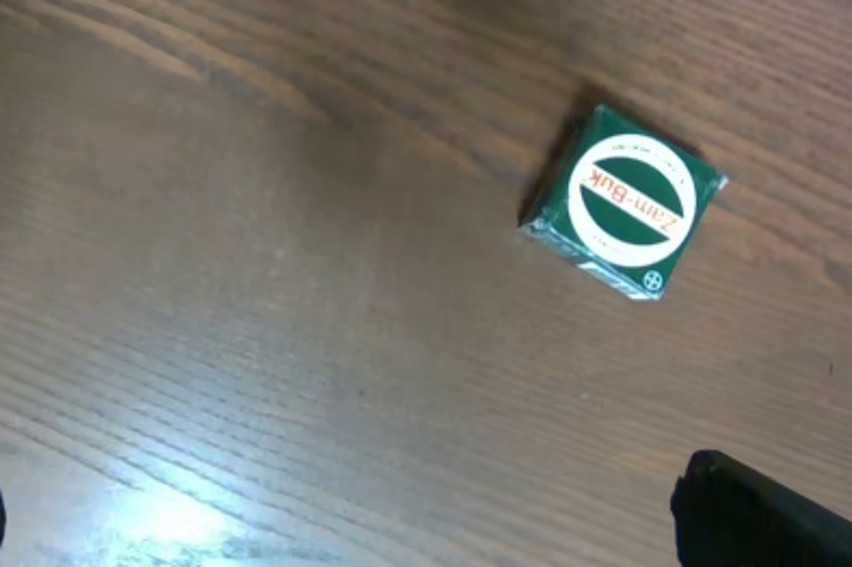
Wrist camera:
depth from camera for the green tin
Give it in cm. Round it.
about 30 cm
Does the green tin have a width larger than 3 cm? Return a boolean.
true
